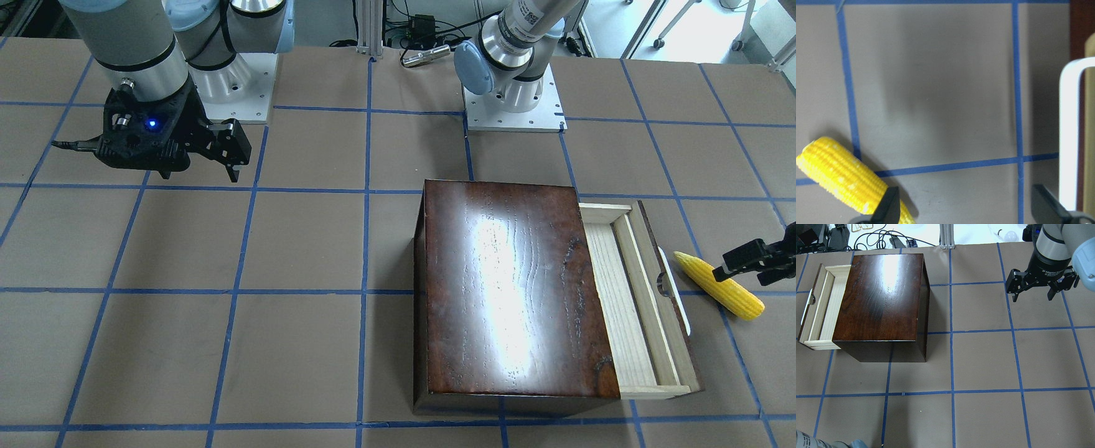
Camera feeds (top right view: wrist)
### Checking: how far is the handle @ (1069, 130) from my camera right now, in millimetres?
180mm.

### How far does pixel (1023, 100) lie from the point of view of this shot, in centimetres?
Close to 33.1cm.

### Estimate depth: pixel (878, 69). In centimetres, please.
I'd say 29.5cm.

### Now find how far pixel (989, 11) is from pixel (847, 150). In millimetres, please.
About 280mm.

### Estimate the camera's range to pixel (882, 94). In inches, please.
11.8in from the camera.

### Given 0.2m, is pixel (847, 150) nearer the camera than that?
Nope.

